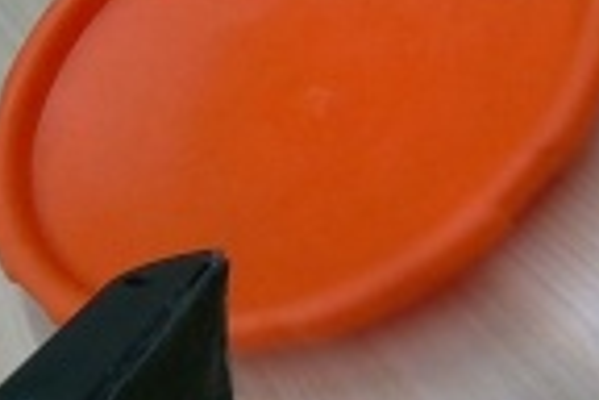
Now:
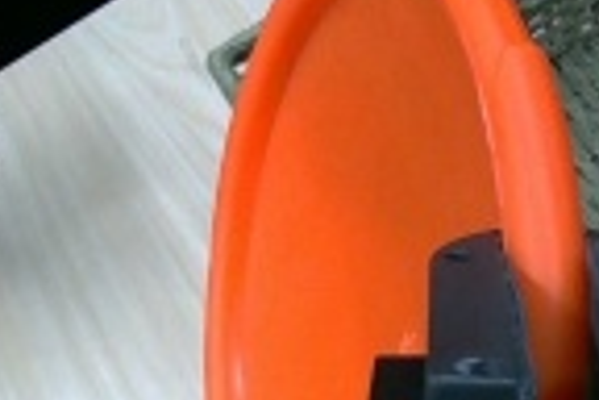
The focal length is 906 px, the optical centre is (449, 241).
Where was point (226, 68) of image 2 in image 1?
out of view
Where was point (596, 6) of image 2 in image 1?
out of view
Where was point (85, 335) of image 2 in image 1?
out of view
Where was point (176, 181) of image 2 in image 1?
out of view
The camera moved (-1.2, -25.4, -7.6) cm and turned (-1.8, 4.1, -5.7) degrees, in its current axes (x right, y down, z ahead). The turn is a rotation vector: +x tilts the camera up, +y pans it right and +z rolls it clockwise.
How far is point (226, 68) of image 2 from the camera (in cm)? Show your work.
Match in image 1: out of view, so can't triangulate
Estimated depth ~ 32.6 cm
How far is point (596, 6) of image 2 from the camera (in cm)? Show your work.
Match in image 1: out of view, so can't triangulate
Estimated depth ~ 42.6 cm
